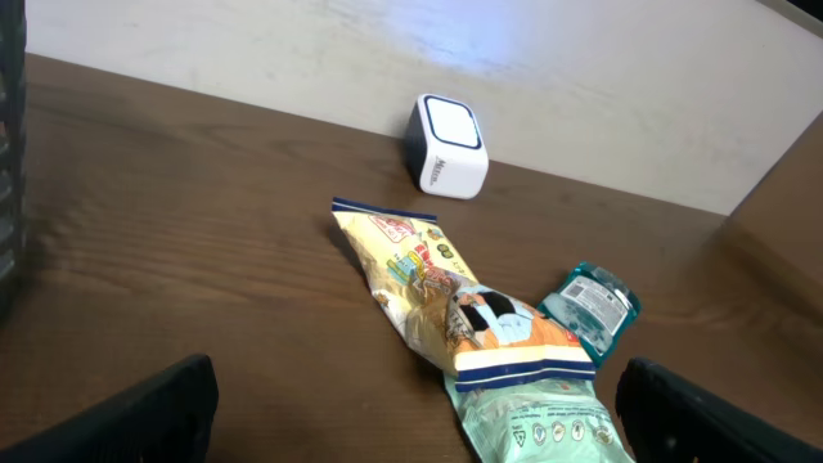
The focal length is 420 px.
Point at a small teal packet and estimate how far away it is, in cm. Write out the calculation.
Location: (593, 304)
Opposite edges: (566, 282), (621, 334)
Apparent size = sqrt((621 - 566)^2 + (334 - 282)^2) = 76 px
True size ≈ 6.5 cm
Distance from the camera = focal length * true size / apparent size = 420 * 6.5 / 76 = 35.9 cm
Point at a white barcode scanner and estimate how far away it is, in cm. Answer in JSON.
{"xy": [446, 158], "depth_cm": 48.9}
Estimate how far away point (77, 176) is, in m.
0.333
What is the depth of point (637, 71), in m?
0.661
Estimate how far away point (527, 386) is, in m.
0.279
